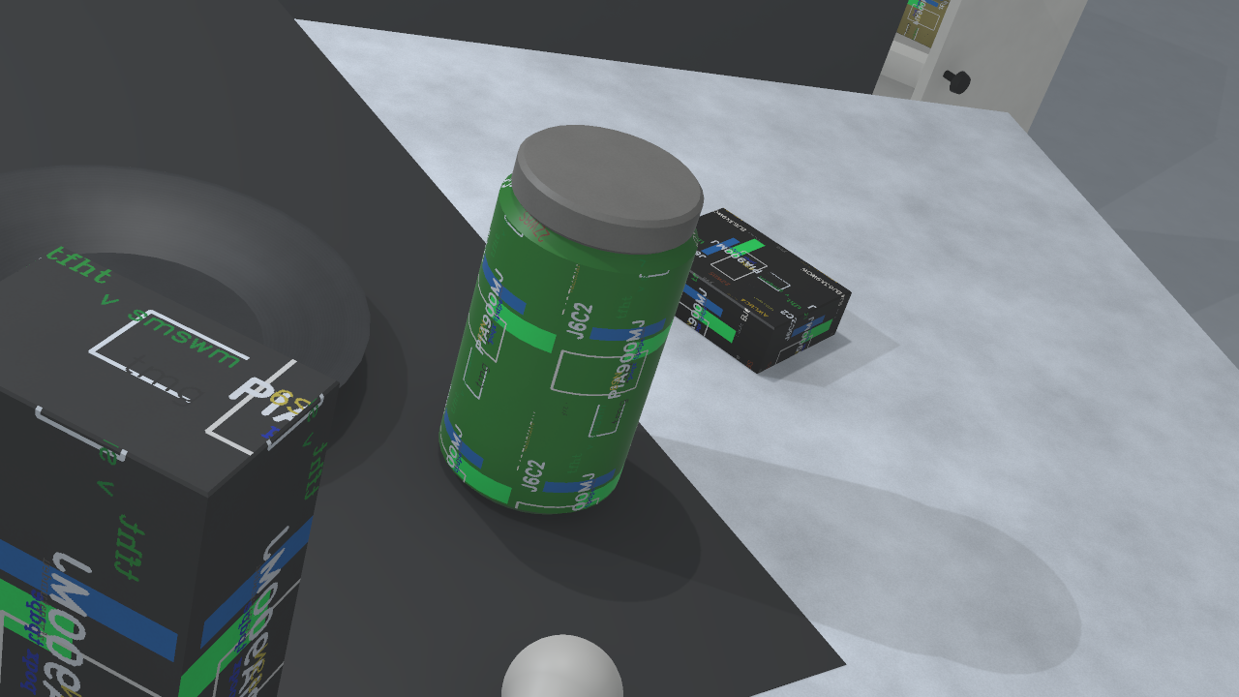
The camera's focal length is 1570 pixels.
Which object lies further away from the lens, the box near (x=756, y=294) or the jar near (x=569, y=318)? The box
Can you tell if the spot at pixel (x=286, y=366) is closer to the camera than the spot at pixel (x=719, y=118)? Answer yes or no. Yes
What's the depth of the spot at pixel (x=659, y=247) in this frame? 578 mm
